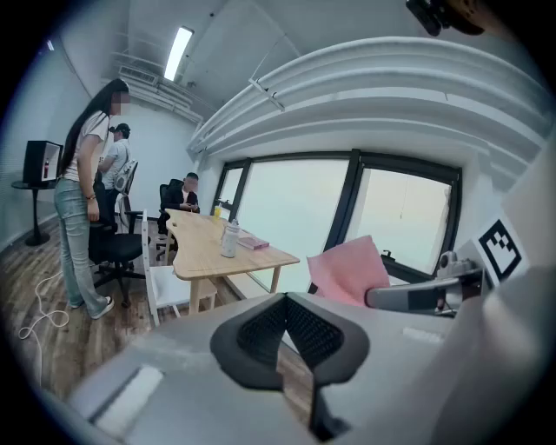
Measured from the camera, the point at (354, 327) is 0.05 metres away.
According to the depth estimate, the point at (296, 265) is 1.34 metres from the camera.
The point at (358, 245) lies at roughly 0.16 metres from the camera.
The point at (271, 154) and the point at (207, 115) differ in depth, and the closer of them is the point at (271, 154).
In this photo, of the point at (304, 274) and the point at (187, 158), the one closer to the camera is the point at (304, 274).
